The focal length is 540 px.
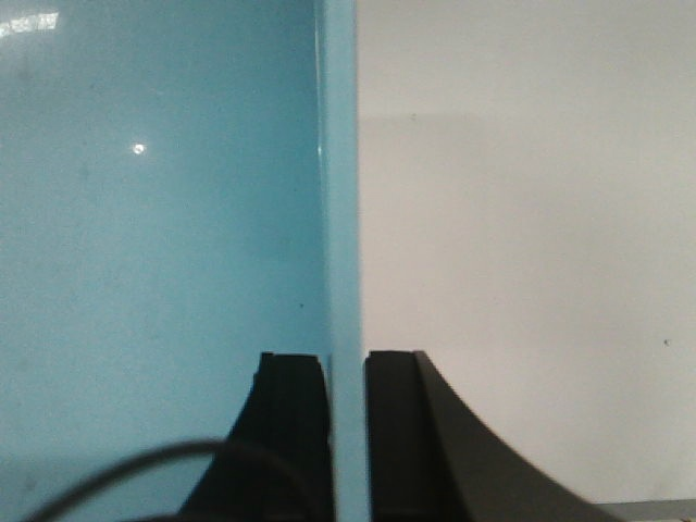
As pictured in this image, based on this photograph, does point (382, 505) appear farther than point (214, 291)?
No

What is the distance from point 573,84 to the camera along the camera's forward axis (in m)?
0.28

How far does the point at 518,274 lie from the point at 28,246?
22.4cm

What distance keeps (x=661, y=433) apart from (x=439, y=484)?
0.26 meters

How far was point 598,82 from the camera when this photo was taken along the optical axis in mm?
282

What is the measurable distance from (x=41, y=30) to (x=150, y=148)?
0.183 feet

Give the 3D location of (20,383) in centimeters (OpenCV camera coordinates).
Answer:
(-11.0, 4.7, 18.2)

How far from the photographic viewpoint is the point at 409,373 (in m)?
0.10

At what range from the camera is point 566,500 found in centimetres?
6.7

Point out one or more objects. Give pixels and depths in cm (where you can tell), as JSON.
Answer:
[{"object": "dark cable", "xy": [129, 471]}, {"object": "light blue box", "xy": [162, 273], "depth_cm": 17.6}]

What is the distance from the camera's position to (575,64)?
0.28 metres

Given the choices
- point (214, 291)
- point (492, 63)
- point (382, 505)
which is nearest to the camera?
point (382, 505)

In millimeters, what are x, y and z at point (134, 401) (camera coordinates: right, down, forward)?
(-71, 53, 180)

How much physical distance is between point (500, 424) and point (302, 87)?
20.2 cm

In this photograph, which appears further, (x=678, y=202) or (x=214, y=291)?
(x=678, y=202)

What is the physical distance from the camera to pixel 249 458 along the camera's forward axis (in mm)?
79

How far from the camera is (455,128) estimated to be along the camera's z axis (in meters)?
0.28

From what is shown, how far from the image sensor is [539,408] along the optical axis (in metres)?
0.29
